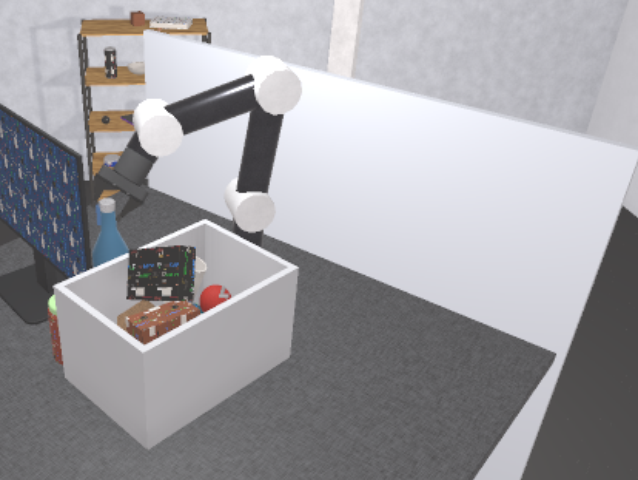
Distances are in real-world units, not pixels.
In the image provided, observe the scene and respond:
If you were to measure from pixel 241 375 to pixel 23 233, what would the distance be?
2.002 feet

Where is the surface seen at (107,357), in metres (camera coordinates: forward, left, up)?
(1.182, 0.367, -0.203)

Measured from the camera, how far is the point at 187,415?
4.126 feet

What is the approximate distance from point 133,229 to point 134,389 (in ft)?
2.579

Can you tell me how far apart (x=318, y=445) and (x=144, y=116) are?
75.4 cm

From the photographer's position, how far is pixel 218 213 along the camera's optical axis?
2052 millimetres

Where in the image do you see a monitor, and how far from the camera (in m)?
(31, 202), 1.433 m

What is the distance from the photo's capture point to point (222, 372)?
1295 millimetres

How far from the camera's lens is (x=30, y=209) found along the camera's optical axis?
4.758 ft

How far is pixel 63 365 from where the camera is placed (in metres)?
1.316

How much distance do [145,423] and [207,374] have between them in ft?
0.479

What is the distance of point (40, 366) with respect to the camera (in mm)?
1353

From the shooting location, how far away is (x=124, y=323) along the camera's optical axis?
131.1cm

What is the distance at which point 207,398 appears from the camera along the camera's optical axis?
1.288 meters

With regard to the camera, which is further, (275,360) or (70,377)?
(275,360)

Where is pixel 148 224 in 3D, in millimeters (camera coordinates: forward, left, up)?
(1893, 466, 43)

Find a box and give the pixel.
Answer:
[162, 273]
